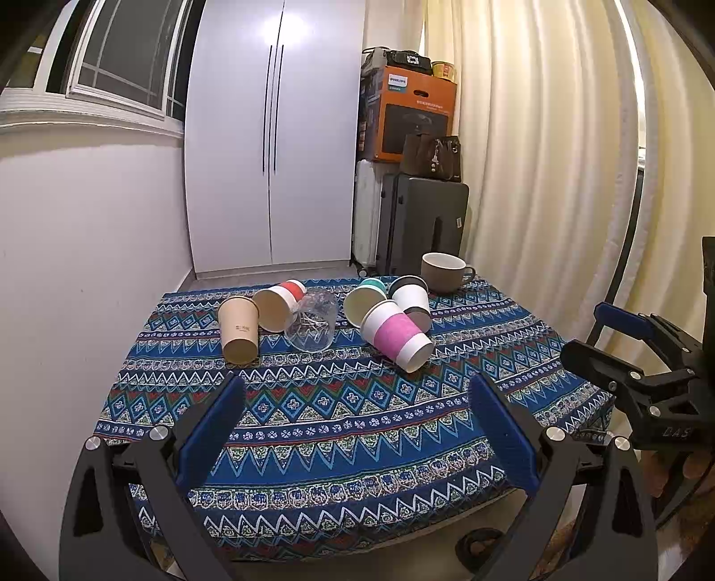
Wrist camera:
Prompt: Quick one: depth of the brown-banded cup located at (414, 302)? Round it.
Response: Looks like 0.44 metres.

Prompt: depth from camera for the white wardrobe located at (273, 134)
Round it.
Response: I'd say 1.27 metres.

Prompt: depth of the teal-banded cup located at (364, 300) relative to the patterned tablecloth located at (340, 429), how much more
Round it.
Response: Around 0.16 metres deeper.

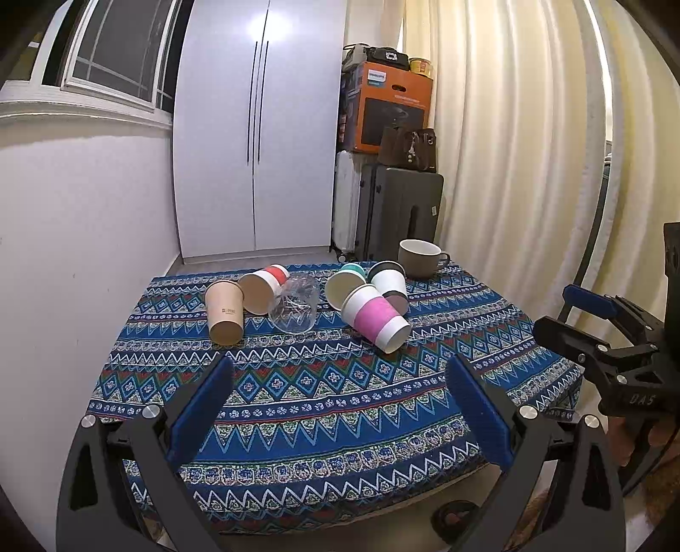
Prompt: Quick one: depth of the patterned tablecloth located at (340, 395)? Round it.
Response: Looks like 0.30 metres.

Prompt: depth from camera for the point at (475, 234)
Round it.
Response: I'd say 1.14 metres.

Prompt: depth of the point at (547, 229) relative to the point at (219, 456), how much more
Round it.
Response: Around 0.53 metres deeper.

